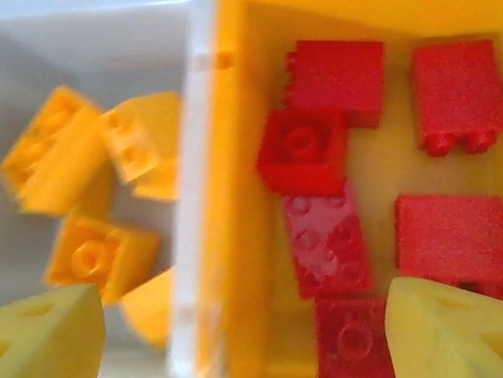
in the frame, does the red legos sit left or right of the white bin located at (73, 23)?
Right

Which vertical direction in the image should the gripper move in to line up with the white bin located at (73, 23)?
Up

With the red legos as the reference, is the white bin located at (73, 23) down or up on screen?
Up

